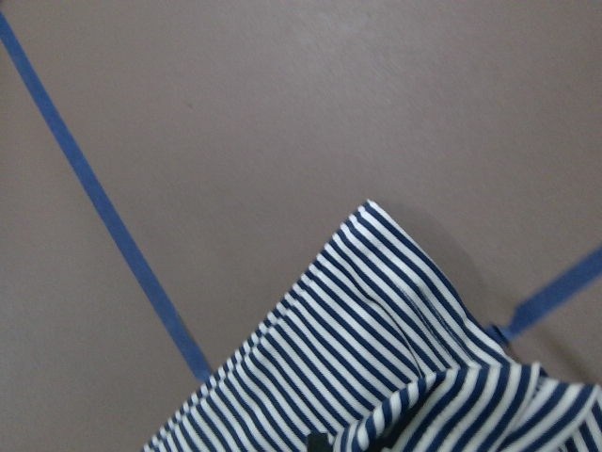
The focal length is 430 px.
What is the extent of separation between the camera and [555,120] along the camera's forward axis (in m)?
0.195

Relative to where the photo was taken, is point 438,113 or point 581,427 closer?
point 581,427

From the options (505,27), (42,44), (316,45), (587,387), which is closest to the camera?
(587,387)

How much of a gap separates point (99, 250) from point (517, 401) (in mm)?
215

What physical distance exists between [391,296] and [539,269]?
6.3 cm

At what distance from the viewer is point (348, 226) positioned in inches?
8.21

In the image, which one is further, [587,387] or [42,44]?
[42,44]

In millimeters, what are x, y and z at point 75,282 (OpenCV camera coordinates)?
(-124, 32, 239)

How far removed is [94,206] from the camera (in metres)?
0.245

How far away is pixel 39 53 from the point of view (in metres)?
0.272

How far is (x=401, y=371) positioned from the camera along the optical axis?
0.191 meters

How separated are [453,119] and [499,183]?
0.037 m

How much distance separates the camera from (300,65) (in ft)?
0.756

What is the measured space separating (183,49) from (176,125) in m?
0.046

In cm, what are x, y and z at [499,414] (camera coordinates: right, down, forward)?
(7.9, 7.6, 17.3)

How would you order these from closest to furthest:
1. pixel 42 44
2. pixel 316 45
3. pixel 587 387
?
1. pixel 587 387
2. pixel 316 45
3. pixel 42 44

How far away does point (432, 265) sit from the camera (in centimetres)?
19.4

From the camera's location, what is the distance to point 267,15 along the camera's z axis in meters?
0.240

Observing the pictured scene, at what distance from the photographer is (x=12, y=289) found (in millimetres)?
248

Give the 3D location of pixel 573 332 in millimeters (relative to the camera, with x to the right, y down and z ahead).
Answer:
(113, 45, 180)

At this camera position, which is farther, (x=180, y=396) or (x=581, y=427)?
(x=180, y=396)

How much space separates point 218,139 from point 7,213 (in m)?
0.139

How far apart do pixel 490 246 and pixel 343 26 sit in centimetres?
13.4
